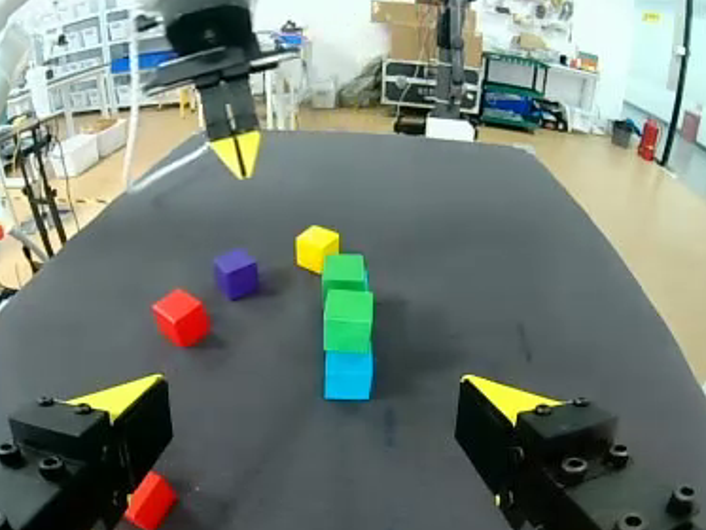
<question>Would the green cube near <347, 307> be too wide for fingers opened to 40 millimetres? Answer yes or no.</question>
<answer>no</answer>
<question>Horizontally in the photo, is the path from the red cube near <154, 496> to the green cube near <347, 307> to the right or to the left?</question>
<answer>right</answer>
<question>To land on the green cube near <347, 307>, should the red cube near <154, 496> move up or down on screen?</question>
<answer>up</answer>
<question>The red cube near <154, 496> is fixed in place. Closer to the camera or farther from it: which way does the green cube near <347, 307> have to go to reach it?</question>
<answer>closer</answer>
<question>To put the centred yellow cube near <318, 241> at the red cube near <154, 496>, which way in the frame must it move? Answer with up or down.</question>
<answer>down</answer>
<question>Which way along the image's horizontal axis does the red cube near <154, 496> need to go to meet the centred yellow cube near <318, 241>? Reply with left or right.</question>
<answer>right</answer>
<question>Destination is the centred yellow cube near <318, 241>. Moving the red cube near <154, 496> there: closer to the camera or farther from the camera?</question>
<answer>farther</answer>
